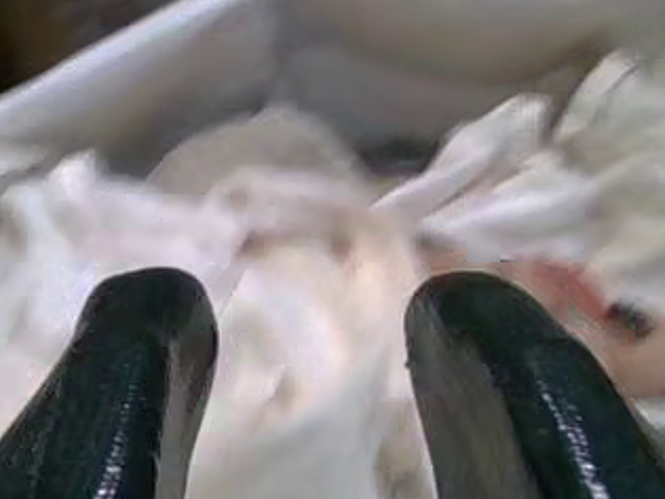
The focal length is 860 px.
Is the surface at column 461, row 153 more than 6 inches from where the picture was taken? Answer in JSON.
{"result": true}
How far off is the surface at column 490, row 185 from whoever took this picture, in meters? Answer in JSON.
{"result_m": 0.362}
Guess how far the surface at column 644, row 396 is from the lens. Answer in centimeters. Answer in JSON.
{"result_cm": 23.2}
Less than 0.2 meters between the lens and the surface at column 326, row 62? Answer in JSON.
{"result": false}
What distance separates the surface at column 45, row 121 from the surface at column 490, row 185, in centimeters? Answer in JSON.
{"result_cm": 18.8}
